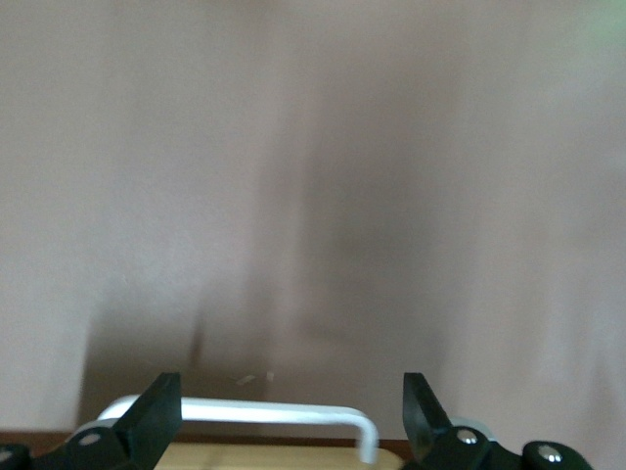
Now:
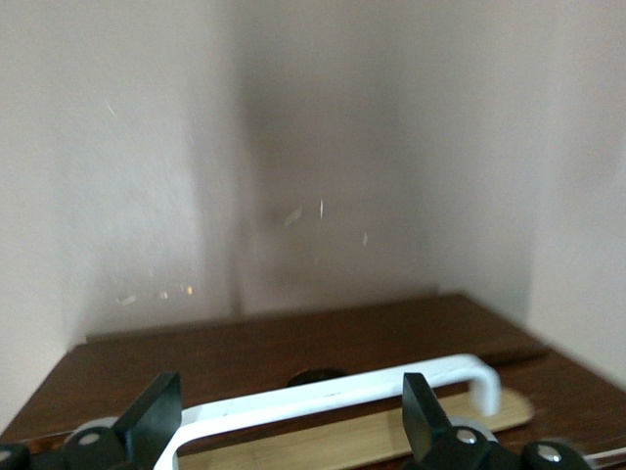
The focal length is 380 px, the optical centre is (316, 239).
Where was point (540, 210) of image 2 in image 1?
[457, 404]
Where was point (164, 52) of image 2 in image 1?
[175, 244]
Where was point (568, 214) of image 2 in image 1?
[483, 412]
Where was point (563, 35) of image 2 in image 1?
[482, 270]
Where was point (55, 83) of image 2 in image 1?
[92, 254]
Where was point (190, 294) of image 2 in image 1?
hidden
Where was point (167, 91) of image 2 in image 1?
[170, 270]
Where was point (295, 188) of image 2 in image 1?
[250, 355]
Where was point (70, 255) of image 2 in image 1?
[58, 379]
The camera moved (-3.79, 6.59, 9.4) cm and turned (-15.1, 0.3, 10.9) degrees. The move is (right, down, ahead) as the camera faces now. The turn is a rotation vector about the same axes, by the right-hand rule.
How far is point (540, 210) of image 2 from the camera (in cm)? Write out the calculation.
Same point in image 1: (457, 404)
Lens distortion: small
Corrected for the turn = (457, 404) rotated by (15.1, -0.3, -10.9) degrees = (463, 269)
Shift in x = 463 - 540 = -77 px
Pixels from centre = 463 - 316 = 147 px
Depth = (focal length * move right - pixels from centre * move ahead) / shift = (380 * (-3.79) - 147 * 9.4) / (-77) = (-1440.2 - 1381.8) / (-77) = -2822 / (-77) = 36.6 cm
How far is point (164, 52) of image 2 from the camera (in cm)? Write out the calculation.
Same point in image 1: (175, 244)
Lens distortion: small
Corrected for the turn = (175, 244) rotated by (15.1, -0.3, -10.9) degrees = (163, 170)
Shift in y = 170 - 52 = 118 px
Pixels from centre = 170 - 239 = -69 px
Depth = (focal length * move down - pixels from centre * move ahead) / shift = (380 * 6.59 - (-69) * 9.4) / 118 = (2504.2 - (-648.6)) / 118 = 3152.8 / 118 = 26.7 cm
